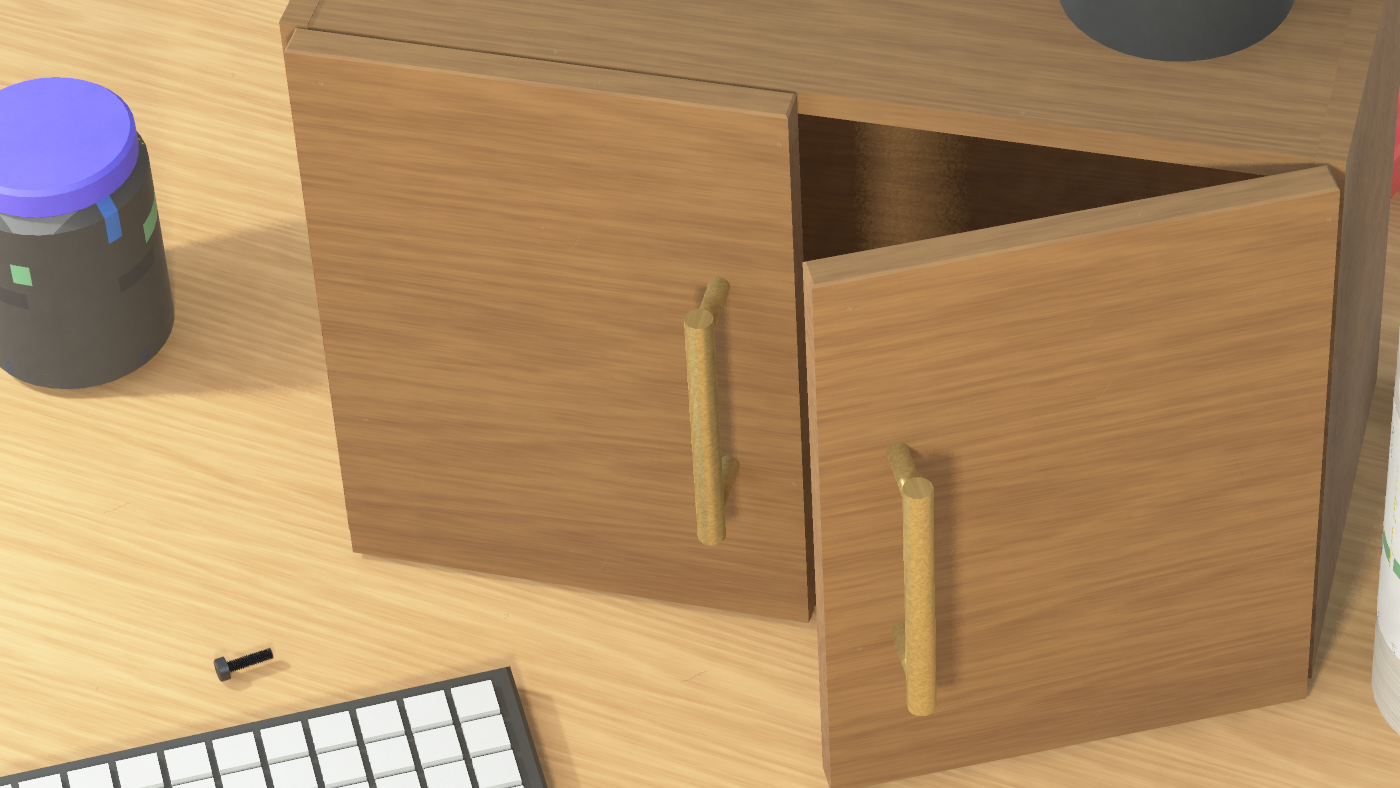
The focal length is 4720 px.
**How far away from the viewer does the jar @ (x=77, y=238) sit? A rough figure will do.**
The depth is 1.9 meters.

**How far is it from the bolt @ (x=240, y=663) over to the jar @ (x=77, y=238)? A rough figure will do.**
Approximately 0.2 meters.

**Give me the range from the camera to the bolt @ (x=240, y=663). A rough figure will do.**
1.9 meters, roughly.

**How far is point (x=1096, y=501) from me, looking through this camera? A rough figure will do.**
Close to 1.7 meters.

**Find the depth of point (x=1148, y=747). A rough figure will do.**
It's roughly 1.8 meters from the lens.

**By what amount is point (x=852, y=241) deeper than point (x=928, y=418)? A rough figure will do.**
Roughly 0.3 meters.

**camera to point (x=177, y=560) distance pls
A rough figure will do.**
1.9 meters or so.

